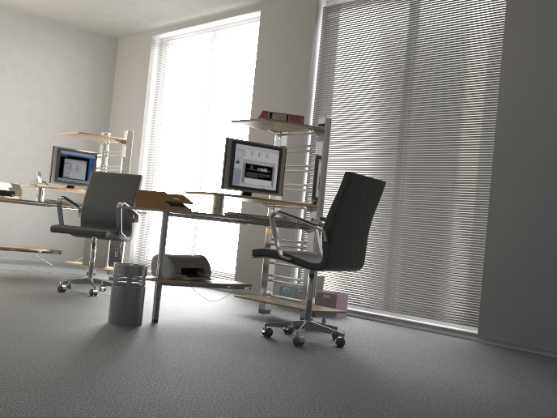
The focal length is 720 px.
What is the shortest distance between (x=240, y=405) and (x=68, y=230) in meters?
3.55

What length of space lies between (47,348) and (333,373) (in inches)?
54.0

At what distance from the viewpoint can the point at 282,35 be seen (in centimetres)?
716

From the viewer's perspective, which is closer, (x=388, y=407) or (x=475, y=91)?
(x=388, y=407)

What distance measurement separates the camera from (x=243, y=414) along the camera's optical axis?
253cm

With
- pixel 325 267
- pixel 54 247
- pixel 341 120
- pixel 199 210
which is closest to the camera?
pixel 325 267

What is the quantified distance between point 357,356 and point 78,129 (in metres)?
6.15

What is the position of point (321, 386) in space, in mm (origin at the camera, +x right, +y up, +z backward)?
(190, -777, -3152)

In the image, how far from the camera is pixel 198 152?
8.08m

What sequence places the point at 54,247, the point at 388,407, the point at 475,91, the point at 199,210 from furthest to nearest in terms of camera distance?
the point at 54,247
the point at 199,210
the point at 475,91
the point at 388,407

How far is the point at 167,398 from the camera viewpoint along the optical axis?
2661 mm

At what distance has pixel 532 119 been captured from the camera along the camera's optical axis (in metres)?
5.15

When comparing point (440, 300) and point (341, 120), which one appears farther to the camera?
point (341, 120)

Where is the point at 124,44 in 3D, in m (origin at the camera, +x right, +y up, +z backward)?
(-2.01, 2.13, -9.34)

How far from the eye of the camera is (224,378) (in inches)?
122

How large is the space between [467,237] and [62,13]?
18.3 ft

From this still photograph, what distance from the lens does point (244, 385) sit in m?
3.01

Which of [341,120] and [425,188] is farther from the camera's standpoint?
[341,120]

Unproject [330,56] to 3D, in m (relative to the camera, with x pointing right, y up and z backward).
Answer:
(0.49, 1.43, -6.74)

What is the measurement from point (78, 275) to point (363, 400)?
5.36 m

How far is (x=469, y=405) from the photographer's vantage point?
3.05m

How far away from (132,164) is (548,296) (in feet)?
18.2

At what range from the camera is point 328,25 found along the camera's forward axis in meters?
6.81
